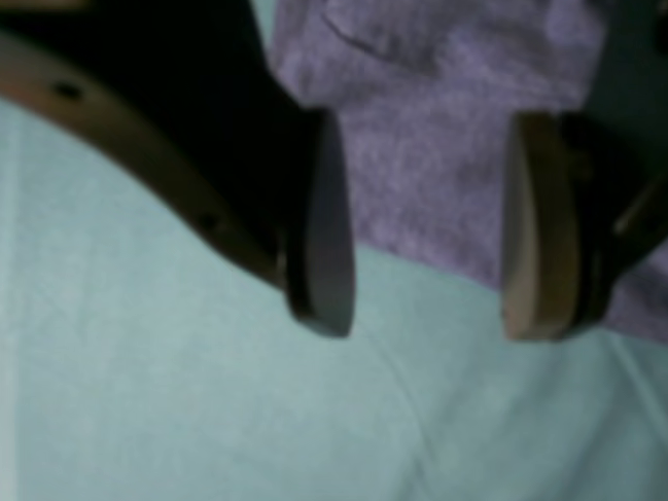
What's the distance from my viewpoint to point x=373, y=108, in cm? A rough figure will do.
26 centimeters
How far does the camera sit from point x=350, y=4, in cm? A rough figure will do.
25 centimeters
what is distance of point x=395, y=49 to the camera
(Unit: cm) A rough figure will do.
25 centimeters
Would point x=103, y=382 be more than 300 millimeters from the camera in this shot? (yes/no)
yes
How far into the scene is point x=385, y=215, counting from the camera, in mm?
282 millimeters
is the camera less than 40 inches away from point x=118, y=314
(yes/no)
yes
